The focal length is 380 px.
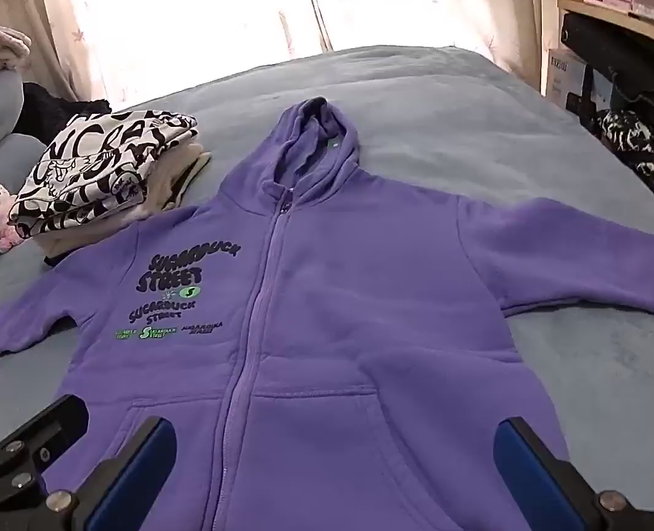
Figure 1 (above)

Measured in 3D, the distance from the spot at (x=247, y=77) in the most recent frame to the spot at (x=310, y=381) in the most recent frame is 1157 mm.
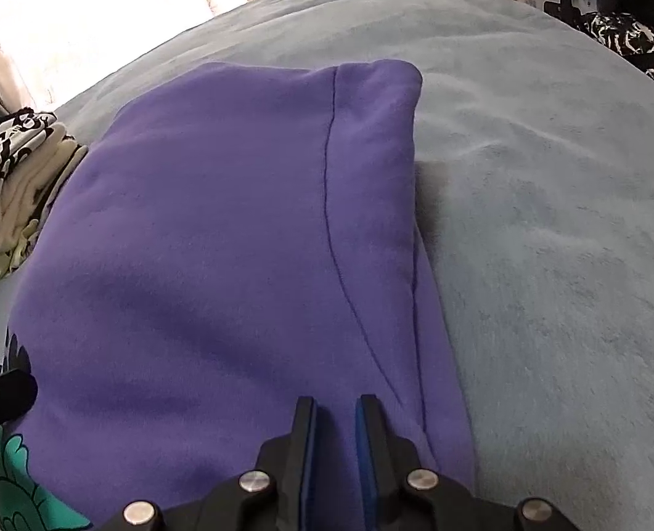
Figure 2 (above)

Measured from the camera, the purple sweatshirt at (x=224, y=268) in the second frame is 133 mm away.
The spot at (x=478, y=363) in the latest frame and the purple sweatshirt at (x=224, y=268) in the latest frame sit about 110 mm from each other.
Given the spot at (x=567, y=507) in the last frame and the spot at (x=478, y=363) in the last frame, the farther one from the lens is the spot at (x=478, y=363) in the last frame.
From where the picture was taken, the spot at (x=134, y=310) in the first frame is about 417 mm away.
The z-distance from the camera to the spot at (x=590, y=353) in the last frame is 131 mm.
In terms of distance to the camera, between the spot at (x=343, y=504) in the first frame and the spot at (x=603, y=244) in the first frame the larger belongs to the spot at (x=603, y=244) in the first frame.
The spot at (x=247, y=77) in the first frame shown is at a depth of 1152 mm.
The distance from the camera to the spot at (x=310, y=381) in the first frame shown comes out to 303 mm.
